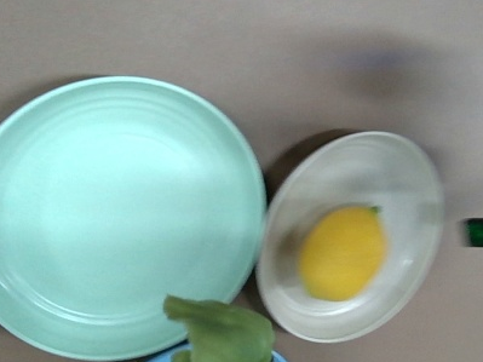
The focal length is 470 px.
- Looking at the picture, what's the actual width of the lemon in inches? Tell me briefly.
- It measures about 3.0 in.
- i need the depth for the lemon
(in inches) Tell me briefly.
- Close to 14.6 in.
